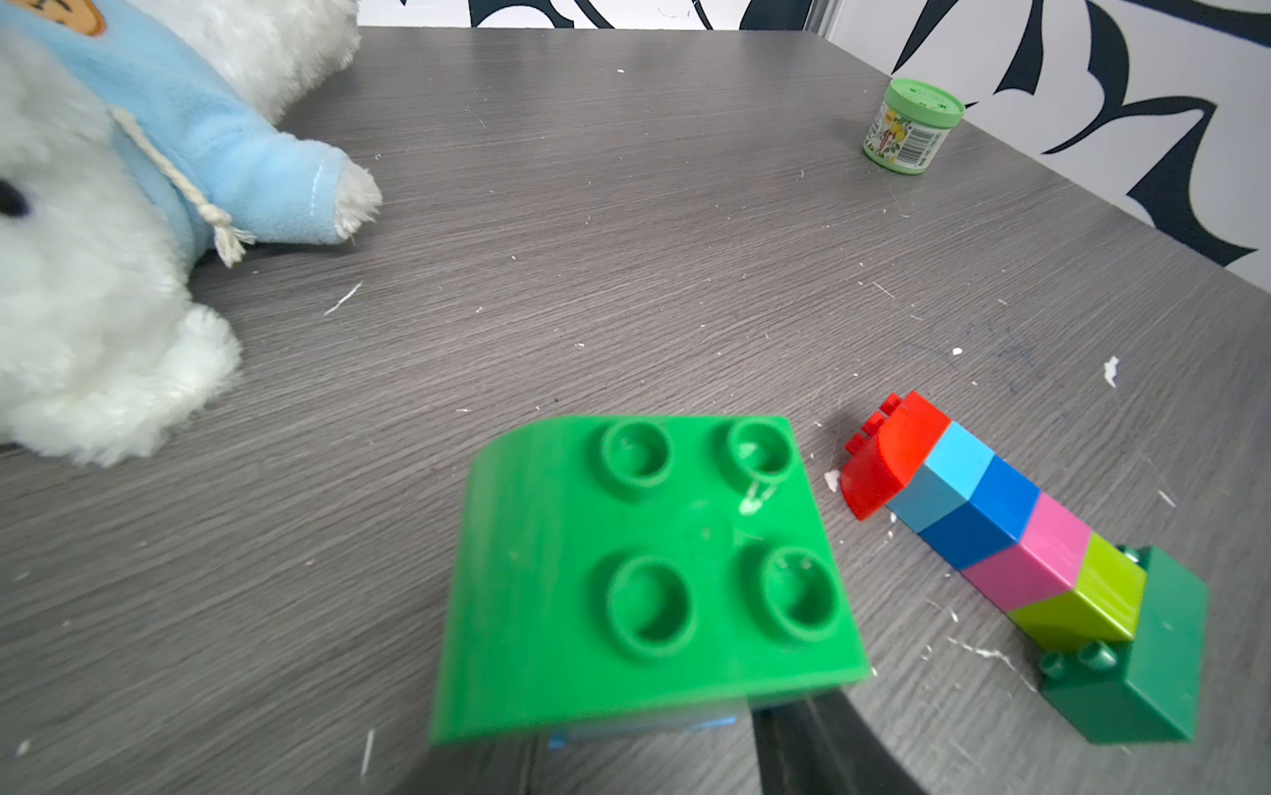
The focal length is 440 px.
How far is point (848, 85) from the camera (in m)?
0.557
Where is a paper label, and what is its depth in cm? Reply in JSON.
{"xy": [903, 139], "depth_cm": 39.7}
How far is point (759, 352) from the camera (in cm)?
23.8
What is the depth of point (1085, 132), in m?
0.507
